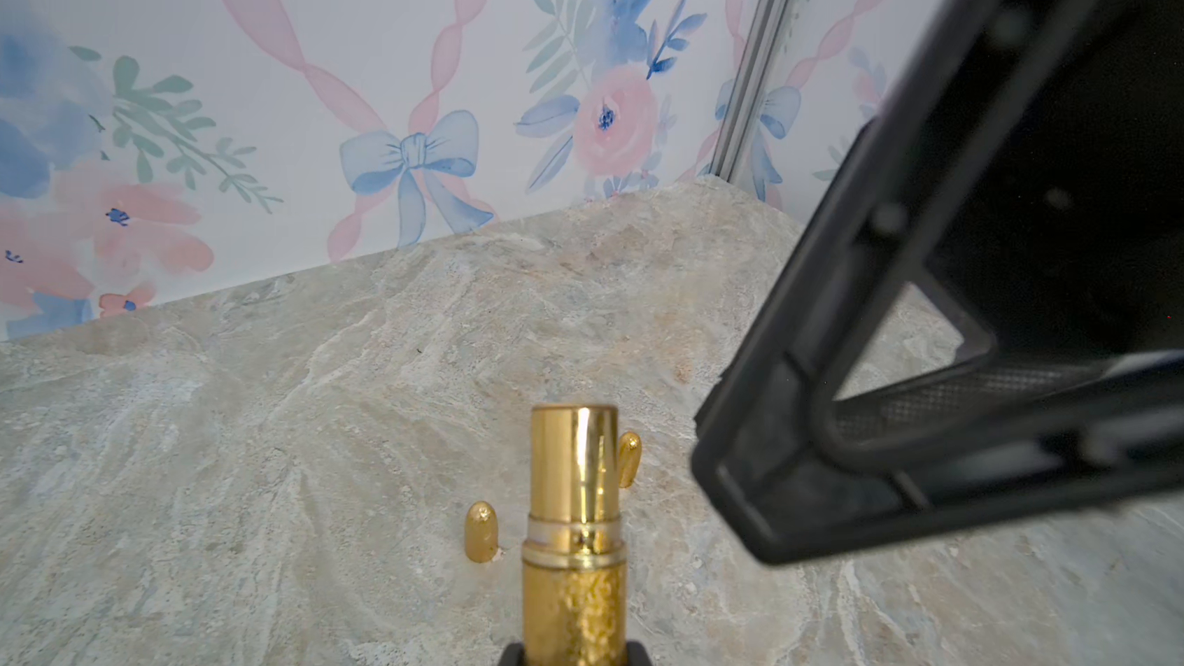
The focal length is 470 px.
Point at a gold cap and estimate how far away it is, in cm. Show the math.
Location: (573, 431)
Endpoints: (531, 463), (616, 464)
Size in pixels = √((616 - 531)² + (464 - 463)²) = 85 px
True size ≈ 1.5 cm
Depth = focal length × true size / size in pixels = 470 × 1.5 / 85 = 8.3 cm
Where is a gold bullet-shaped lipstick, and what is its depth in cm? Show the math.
Location: (573, 546)
Endpoints: (523, 591), (625, 591)
Size in pixels = 625 - 523 = 102 px
True size ≈ 1.7 cm
Depth = focal length × true size / size in pixels = 470 × 1.7 / 102 = 7.8 cm
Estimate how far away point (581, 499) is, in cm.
7.9
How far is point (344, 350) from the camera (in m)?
0.38
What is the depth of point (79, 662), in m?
0.22
